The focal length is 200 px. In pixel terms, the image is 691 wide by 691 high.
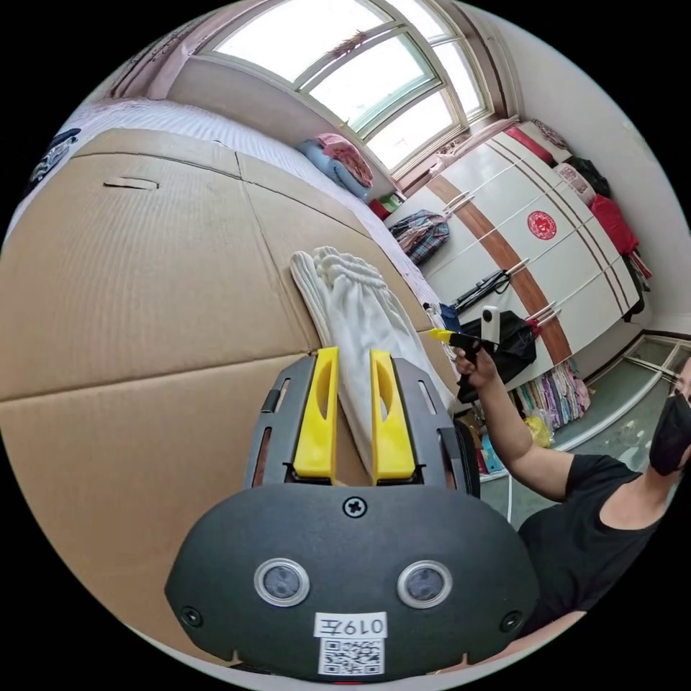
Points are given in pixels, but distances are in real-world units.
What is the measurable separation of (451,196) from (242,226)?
318.1cm

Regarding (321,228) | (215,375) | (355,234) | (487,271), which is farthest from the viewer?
(487,271)

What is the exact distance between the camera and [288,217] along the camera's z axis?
0.52 m

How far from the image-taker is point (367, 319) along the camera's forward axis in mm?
398

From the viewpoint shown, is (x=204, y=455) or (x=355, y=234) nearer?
(x=204, y=455)

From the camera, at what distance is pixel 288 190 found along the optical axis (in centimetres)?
64.5

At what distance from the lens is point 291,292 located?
0.36 meters

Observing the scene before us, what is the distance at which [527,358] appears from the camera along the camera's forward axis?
1793 millimetres

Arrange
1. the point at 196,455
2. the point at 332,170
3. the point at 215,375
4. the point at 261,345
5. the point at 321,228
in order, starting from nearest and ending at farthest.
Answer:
1. the point at 196,455
2. the point at 215,375
3. the point at 261,345
4. the point at 321,228
5. the point at 332,170

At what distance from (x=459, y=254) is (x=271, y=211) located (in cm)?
265.2

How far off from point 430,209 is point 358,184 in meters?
1.28

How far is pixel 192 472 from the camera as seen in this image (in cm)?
13.7

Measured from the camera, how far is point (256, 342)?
0.863 feet

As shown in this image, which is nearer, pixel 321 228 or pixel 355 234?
pixel 321 228

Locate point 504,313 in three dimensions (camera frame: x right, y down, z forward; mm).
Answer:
(1846, -435, 1950)

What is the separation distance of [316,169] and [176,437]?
217.1 centimetres

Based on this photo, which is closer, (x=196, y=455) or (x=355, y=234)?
(x=196, y=455)

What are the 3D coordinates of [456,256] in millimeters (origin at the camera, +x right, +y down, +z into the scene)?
(1456, -1259, 2330)

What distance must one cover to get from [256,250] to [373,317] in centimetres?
27.9

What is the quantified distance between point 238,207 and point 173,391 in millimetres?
451

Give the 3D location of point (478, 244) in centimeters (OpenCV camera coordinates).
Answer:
(170.4, -138.9, 212.4)

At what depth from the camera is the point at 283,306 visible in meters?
0.33

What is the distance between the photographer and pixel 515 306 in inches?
77.21
